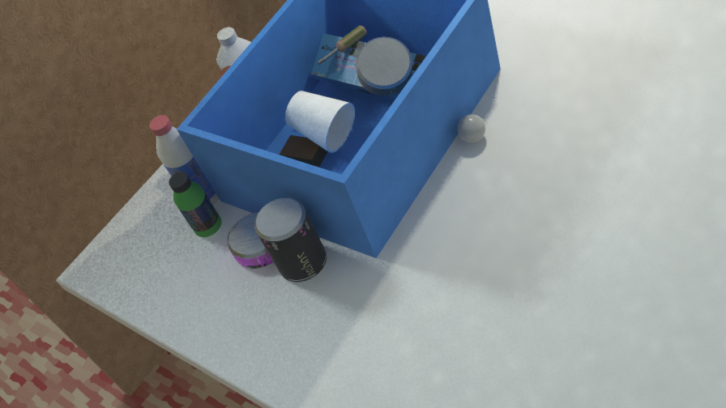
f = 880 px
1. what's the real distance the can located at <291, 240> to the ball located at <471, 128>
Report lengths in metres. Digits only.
0.33
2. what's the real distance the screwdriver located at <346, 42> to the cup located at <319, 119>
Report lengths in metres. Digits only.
0.16
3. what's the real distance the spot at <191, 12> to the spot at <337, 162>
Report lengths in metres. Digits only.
0.58
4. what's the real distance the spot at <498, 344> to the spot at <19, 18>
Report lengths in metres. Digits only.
0.95
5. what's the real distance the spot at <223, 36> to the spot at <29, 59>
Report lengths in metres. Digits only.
0.35
